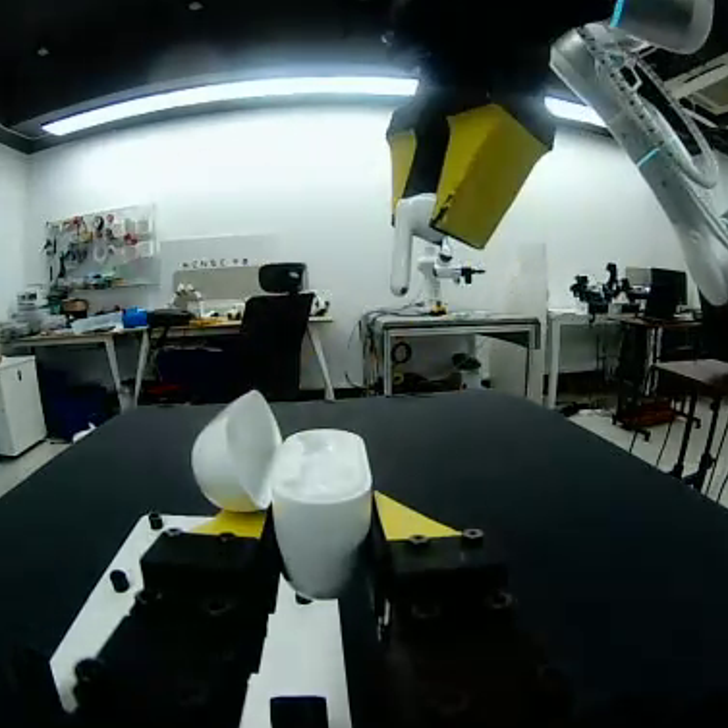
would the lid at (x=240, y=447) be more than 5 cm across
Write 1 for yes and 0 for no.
0
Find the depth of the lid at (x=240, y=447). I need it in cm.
10.7 cm.
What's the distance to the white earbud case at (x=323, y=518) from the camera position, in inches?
3.6 in.
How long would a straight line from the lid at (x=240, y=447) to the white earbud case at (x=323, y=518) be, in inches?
1.2 in.
